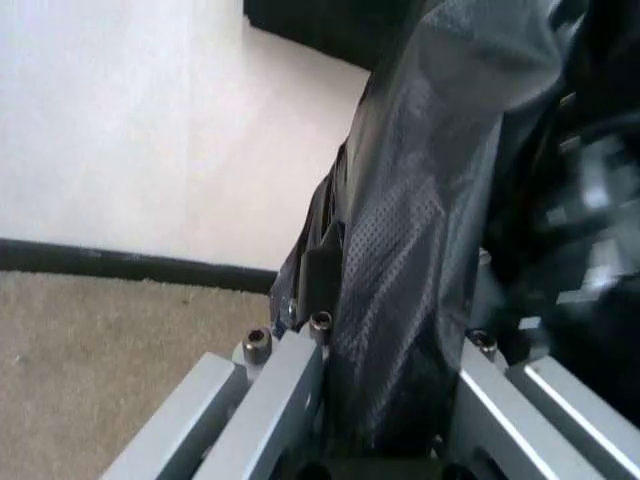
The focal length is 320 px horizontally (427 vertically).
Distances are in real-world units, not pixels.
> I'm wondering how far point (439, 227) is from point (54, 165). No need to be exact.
about 0.57 metres
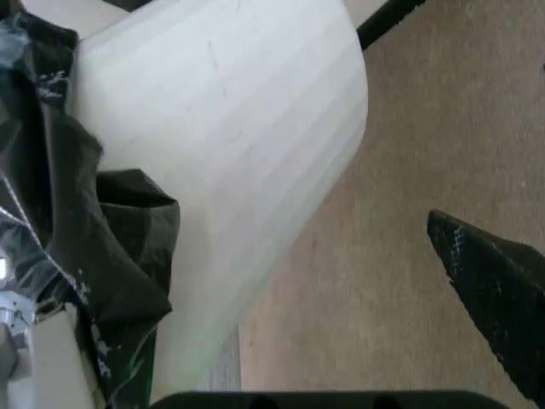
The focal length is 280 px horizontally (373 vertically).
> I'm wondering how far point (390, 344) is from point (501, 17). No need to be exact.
about 0.46 metres
